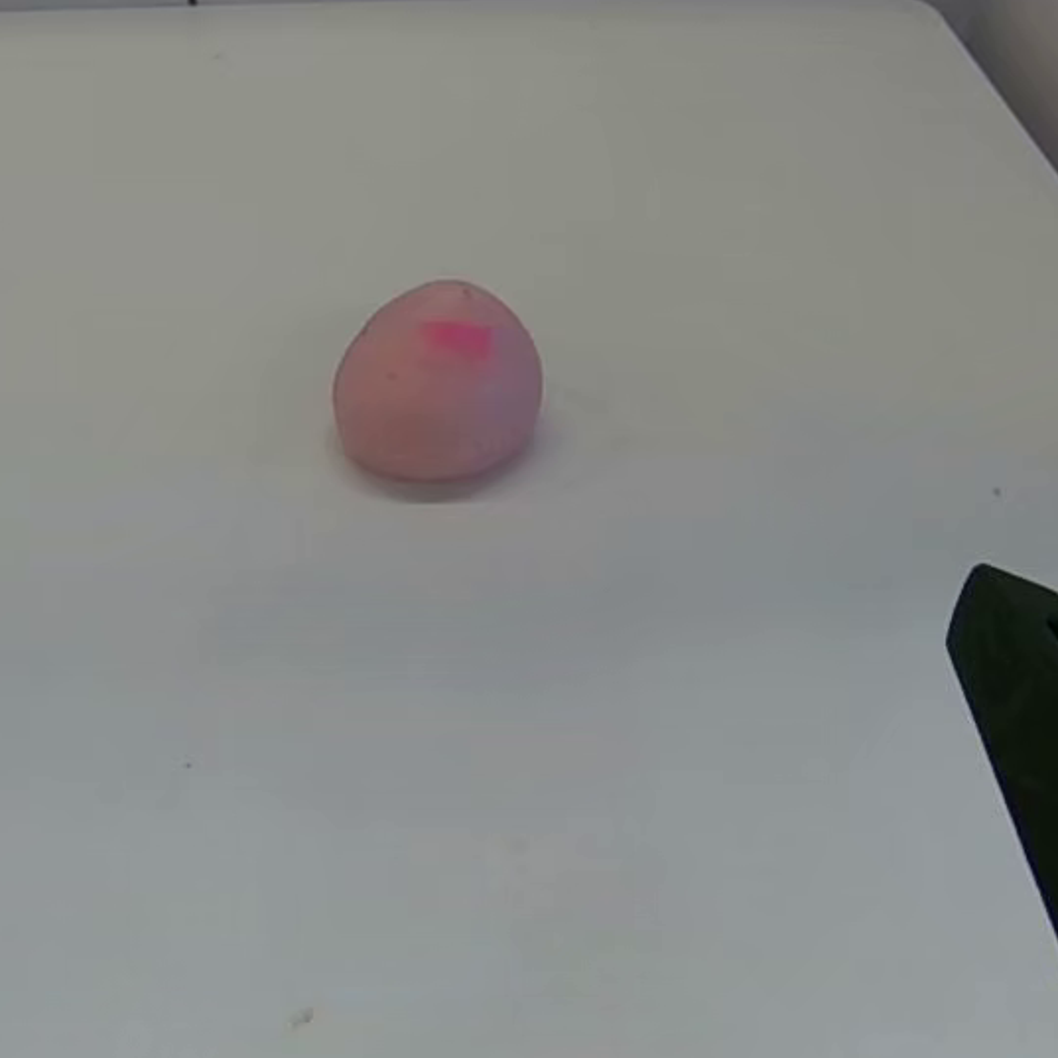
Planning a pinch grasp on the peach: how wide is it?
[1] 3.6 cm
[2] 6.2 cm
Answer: 2
